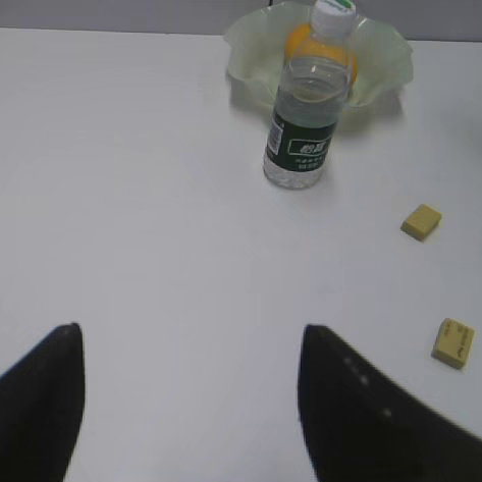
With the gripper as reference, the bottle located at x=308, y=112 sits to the right.
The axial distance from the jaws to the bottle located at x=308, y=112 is 13.2 in.
